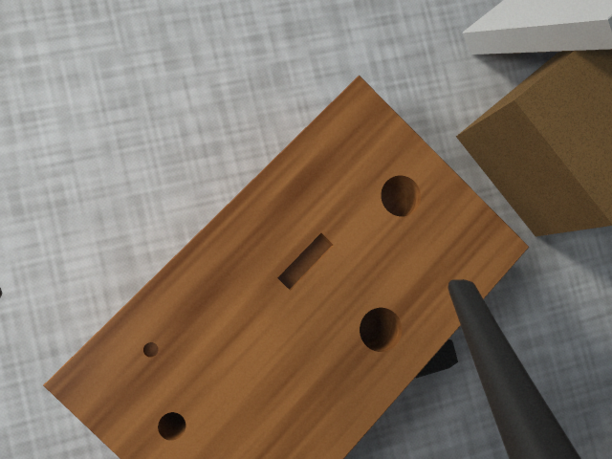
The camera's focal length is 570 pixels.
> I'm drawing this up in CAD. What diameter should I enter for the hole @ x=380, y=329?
2 centimetres
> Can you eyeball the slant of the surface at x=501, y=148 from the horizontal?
90°
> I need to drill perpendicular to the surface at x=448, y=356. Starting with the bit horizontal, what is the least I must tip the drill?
85°
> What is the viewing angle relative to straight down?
10°
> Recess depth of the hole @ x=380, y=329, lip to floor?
4 centimetres
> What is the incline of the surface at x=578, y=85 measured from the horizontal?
0°
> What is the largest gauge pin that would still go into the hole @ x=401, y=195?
2 centimetres
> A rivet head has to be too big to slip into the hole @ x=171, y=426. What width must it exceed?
1 centimetre
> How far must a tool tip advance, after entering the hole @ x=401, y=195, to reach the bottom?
2 centimetres
